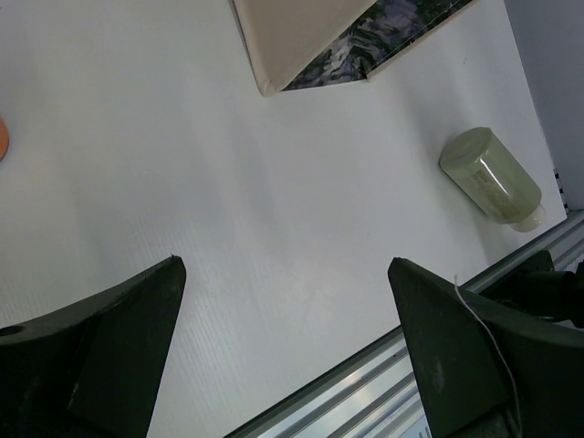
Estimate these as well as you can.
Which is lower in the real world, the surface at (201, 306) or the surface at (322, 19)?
The surface at (201, 306) is lower.
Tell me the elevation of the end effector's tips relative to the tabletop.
The drop is 0.161 meters.
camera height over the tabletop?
The camera is at 0.292 meters.
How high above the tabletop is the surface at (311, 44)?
It's 0.074 meters up.
